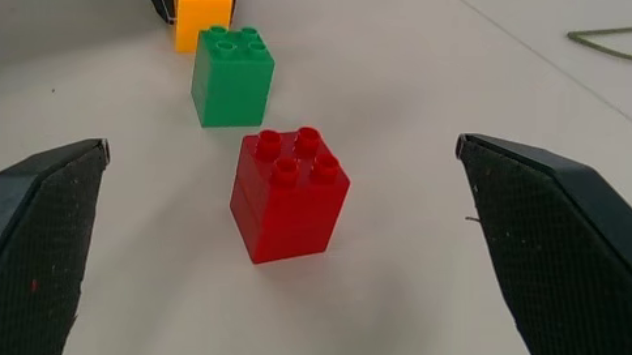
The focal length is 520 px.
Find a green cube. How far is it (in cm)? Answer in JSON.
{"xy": [234, 60], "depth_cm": 24.1}
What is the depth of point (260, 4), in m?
0.385
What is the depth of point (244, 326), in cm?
17.0
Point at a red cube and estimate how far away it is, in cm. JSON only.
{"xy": [291, 184], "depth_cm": 17.6}
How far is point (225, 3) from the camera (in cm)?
29.4
